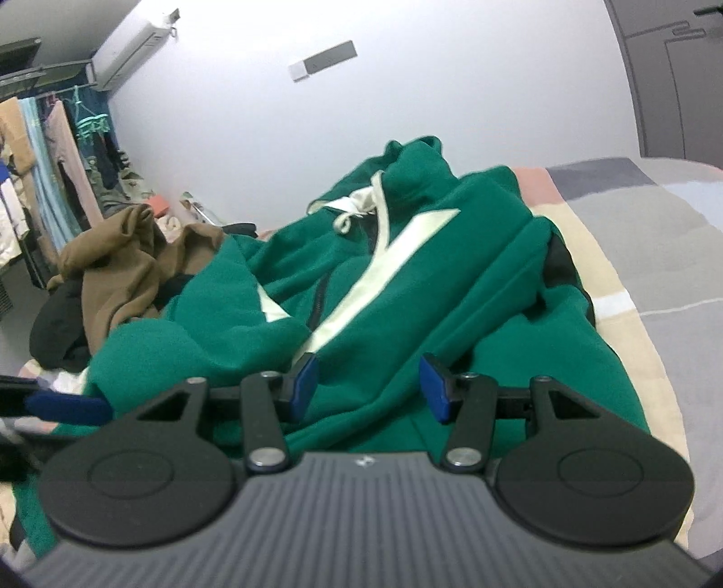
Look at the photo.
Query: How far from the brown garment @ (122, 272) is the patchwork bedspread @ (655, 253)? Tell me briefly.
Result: Roughly 81.0 cm in a straight line.
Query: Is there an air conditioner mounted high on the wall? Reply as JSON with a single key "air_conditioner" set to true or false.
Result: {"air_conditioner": true}
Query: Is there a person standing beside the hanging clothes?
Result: No, nobody is standing there.
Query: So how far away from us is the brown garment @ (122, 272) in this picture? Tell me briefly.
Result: 53.2 cm.
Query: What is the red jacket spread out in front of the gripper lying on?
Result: The jacket is green, and it's on a bed.
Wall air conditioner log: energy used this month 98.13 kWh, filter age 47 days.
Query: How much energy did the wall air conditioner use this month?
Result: The wall air conditioner used 98.13 kWh this month.
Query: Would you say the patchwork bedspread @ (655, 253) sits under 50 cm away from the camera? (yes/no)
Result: yes
